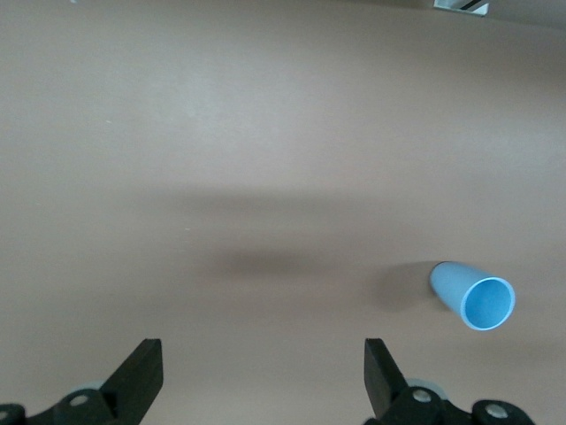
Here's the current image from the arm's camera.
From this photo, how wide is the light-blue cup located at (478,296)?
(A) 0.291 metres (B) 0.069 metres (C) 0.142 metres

(B) 0.069 metres

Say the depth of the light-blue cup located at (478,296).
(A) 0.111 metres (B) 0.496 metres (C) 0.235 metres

(B) 0.496 metres

